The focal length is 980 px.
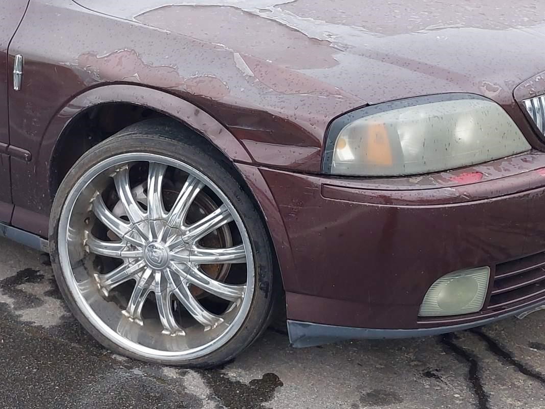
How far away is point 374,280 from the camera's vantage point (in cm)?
255

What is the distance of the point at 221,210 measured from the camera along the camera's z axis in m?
2.73

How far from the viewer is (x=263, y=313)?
2.75 metres

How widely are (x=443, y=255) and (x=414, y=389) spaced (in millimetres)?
542

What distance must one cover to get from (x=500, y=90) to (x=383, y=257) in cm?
56

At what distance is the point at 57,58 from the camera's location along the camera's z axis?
9.57ft

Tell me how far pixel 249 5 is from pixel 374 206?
86cm

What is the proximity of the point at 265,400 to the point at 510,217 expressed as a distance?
846 mm

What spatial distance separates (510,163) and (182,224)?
92 cm

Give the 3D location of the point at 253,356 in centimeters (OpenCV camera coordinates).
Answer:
(-6, 46, 306)

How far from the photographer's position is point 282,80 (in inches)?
101

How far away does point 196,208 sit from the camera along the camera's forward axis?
2.85 m

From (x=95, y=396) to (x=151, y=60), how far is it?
0.97 metres

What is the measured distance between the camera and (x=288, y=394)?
2.86 metres

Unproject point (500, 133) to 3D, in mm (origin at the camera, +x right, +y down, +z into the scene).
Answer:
(592, -189, 2621)

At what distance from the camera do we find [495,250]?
259 cm

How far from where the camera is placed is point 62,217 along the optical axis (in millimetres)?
3007

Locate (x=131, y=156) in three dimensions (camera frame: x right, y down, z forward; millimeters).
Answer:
(-407, -139, 2808)
